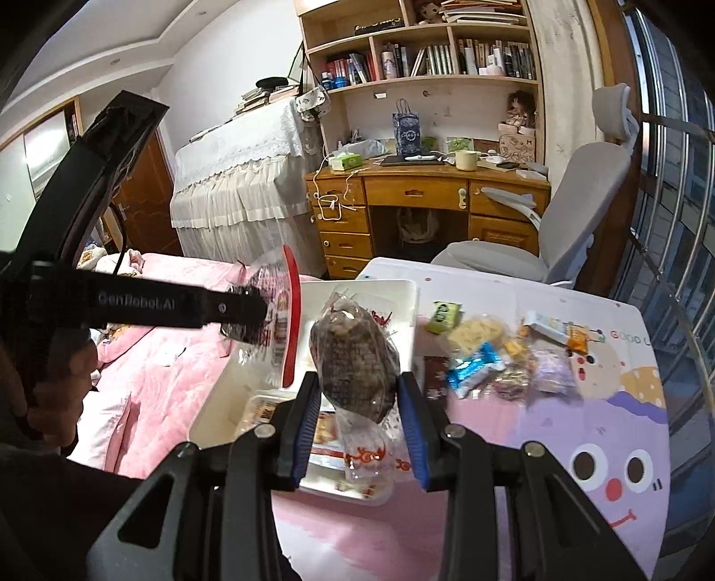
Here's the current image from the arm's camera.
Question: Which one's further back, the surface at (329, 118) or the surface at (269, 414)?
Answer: the surface at (329, 118)

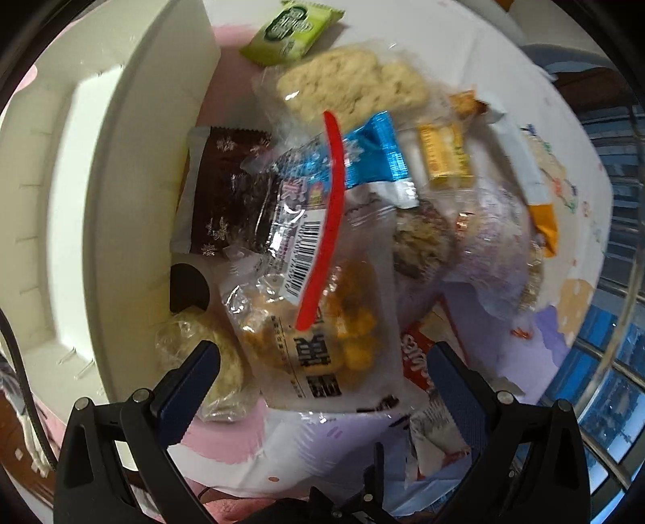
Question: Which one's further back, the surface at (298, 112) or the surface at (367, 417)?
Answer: the surface at (367, 417)

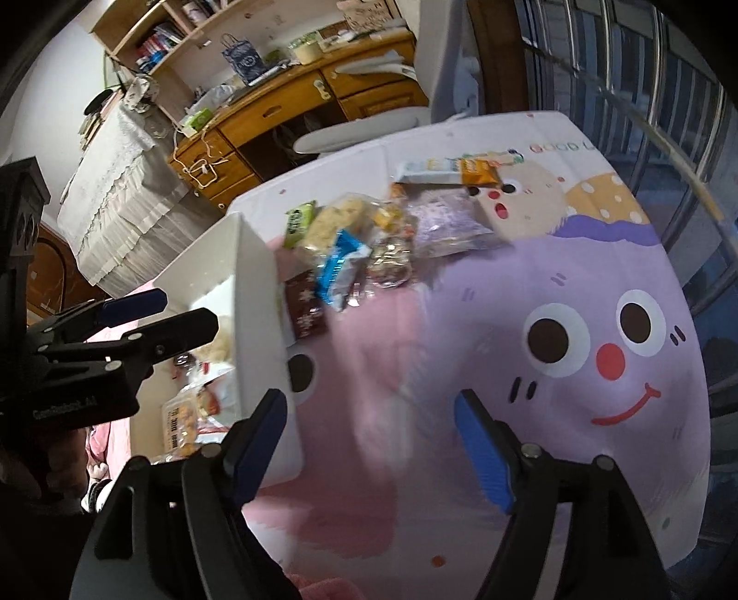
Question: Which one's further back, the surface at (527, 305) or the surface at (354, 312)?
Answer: the surface at (354, 312)

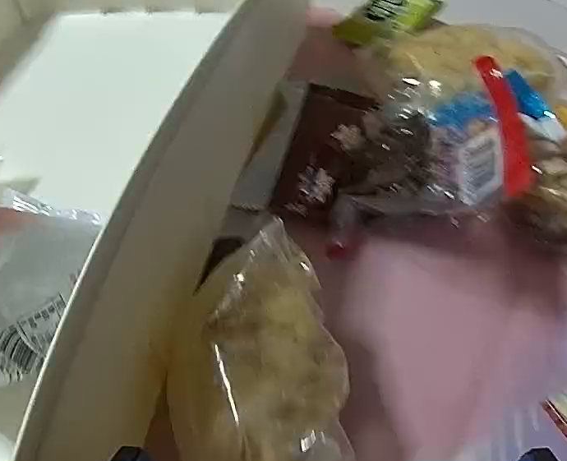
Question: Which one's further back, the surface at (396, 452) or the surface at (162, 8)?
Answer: the surface at (162, 8)

